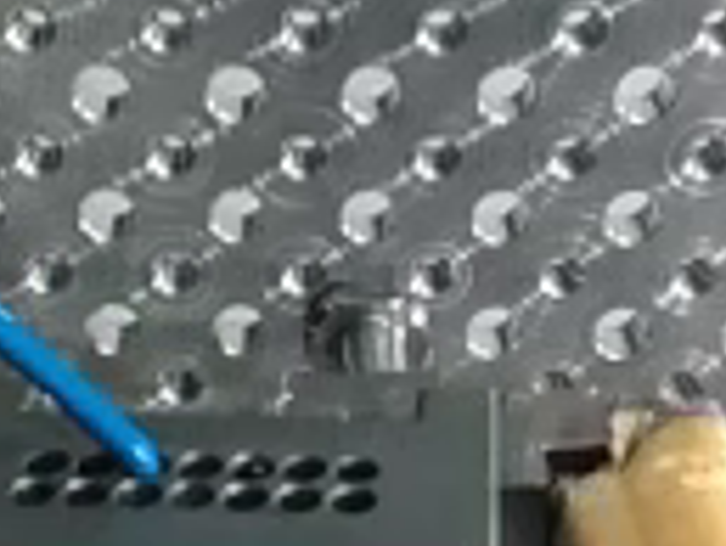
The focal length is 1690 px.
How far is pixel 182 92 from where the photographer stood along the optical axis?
0.812 feet

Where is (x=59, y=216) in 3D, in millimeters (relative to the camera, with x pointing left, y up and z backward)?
(46, 9, -256)

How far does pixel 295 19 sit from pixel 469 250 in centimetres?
4.5

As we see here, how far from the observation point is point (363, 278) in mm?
262

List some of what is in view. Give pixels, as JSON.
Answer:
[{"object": "connector", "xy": [194, 531]}]

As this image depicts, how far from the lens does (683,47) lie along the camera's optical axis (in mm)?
246

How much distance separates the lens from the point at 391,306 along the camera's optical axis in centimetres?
26.2

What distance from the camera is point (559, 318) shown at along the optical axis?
266mm

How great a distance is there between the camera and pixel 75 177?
0.253 metres

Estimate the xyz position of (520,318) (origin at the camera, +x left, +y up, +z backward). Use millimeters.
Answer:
(-24, -7, -266)

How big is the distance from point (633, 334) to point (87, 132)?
0.298 ft

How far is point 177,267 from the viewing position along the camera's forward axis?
0.262 meters

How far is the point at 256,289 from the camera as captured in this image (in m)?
0.262

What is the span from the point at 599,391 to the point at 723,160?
4.3 centimetres

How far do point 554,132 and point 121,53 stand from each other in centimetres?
6.5
